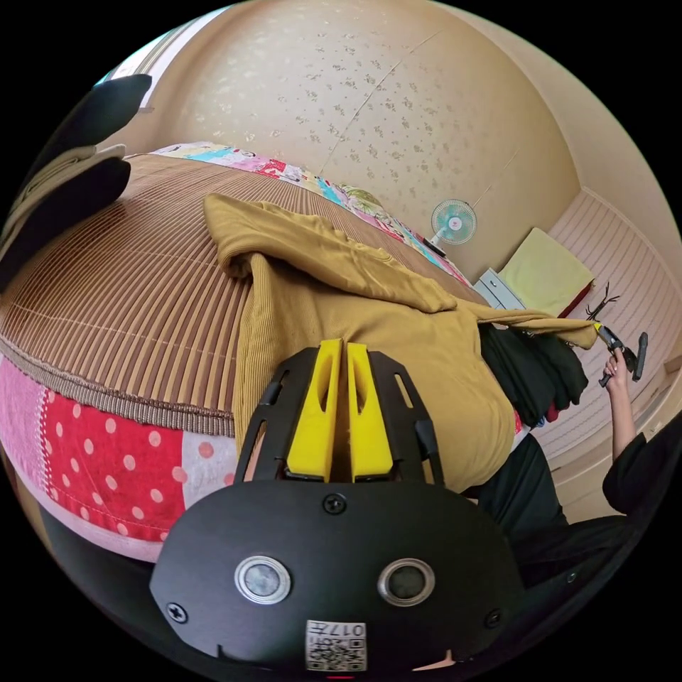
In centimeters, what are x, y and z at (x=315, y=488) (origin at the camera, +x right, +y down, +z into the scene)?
(-0.9, 4.1, 5.0)

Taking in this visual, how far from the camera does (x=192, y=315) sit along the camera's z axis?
14.9 centimetres

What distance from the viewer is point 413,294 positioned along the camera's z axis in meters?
0.425

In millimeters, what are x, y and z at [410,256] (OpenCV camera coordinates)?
(322, -448, 880)

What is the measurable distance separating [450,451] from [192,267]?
1.272 ft

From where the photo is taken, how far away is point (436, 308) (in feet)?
1.450

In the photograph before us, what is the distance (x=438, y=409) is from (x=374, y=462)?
0.215m

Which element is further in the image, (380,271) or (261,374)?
(380,271)

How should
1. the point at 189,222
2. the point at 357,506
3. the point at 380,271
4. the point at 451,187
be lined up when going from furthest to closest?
the point at 451,187 → the point at 380,271 → the point at 189,222 → the point at 357,506

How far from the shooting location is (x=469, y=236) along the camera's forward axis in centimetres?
151.0

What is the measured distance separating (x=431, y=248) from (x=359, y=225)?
1295mm

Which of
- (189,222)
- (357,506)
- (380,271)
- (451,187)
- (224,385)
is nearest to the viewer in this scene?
(357,506)

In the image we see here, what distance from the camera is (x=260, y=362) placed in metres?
0.151

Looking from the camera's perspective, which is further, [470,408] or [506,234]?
[506,234]

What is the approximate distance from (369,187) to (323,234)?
166.4 centimetres

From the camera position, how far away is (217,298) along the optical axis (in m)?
0.175

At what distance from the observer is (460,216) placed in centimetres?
142.2

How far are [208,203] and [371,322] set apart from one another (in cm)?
30.4

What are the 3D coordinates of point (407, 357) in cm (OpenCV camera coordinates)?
(9.0, 1.2, 27.7)

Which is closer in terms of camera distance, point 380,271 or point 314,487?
point 314,487

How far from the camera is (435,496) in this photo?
46mm

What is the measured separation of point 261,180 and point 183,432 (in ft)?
2.862

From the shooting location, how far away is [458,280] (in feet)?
4.194
